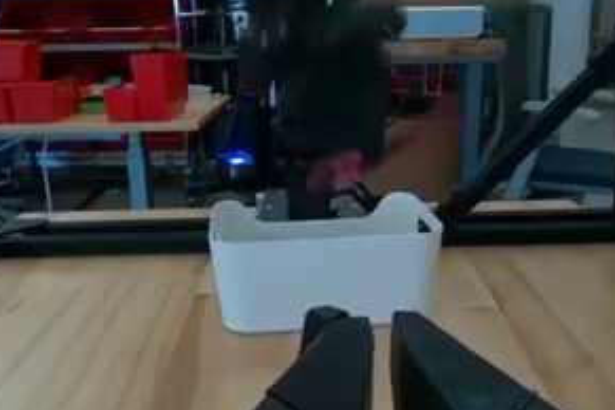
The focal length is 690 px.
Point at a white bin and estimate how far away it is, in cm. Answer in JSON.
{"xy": [353, 265], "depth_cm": 55.5}
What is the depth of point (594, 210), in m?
0.823
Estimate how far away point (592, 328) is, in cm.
57.1
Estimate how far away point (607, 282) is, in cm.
66.9
